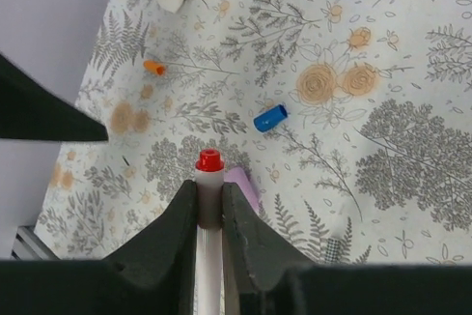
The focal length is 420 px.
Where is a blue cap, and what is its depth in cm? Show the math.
Position in the image: (267, 121)
Edges: (256, 127), (286, 110)
Size in pixels = sqrt((286 - 256)^2 + (127 - 110)^2) = 34 px
True size: about 3.4 cm
Distance = focal length * true size / size in pixels = 420 * 3.4 / 34 = 42.0 cm
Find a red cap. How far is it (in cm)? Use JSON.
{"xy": [210, 164], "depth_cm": 13.9}
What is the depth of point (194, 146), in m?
0.473
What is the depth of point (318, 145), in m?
0.381
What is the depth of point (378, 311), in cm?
3.1
